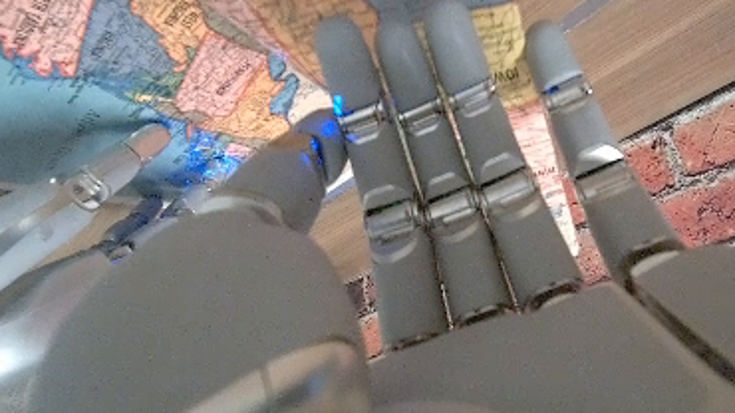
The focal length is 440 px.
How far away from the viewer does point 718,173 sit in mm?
424

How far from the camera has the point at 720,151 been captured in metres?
0.424

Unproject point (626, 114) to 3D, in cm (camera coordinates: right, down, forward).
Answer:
(27.0, -8.8, 43.2)

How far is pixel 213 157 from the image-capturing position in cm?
34.1

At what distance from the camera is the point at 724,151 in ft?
1.383

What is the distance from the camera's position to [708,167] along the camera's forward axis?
0.430 m

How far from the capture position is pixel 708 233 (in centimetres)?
42.5

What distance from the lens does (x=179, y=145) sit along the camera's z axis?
320mm

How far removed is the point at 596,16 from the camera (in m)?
0.288

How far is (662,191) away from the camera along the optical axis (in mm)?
459
